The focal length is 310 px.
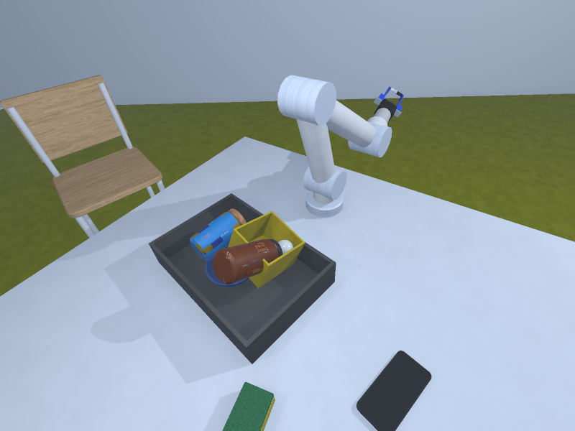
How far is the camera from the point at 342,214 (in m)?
0.903

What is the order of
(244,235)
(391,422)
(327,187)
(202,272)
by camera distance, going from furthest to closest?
(327,187) → (202,272) → (244,235) → (391,422)

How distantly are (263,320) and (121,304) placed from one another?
1.127 ft

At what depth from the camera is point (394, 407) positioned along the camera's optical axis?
52.8cm

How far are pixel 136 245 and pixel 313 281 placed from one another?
0.527 meters

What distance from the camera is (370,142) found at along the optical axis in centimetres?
83.4

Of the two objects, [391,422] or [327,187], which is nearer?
[391,422]

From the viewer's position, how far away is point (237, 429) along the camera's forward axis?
500 mm

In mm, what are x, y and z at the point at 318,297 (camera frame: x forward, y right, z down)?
(699, 70, 187)

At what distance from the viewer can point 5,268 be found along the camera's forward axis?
1745 millimetres

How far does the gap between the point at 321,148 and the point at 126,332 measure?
0.601 m

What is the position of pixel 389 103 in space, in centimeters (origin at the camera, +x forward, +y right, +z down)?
(96.6, 32.2, -35.2)

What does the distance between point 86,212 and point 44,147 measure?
1.424ft

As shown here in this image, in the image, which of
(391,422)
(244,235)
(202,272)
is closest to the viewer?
(391,422)

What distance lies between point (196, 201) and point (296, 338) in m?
0.559

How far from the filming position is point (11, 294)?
763 mm

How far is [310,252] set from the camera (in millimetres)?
721

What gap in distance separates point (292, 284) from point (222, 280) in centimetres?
19.3

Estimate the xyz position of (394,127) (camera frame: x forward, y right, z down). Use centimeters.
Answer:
(266.6, 93.3, -76.5)

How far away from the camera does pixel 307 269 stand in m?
0.760

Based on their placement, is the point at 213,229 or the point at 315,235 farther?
the point at 315,235

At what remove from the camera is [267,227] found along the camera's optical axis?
30.63 inches

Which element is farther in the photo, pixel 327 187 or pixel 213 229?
pixel 327 187
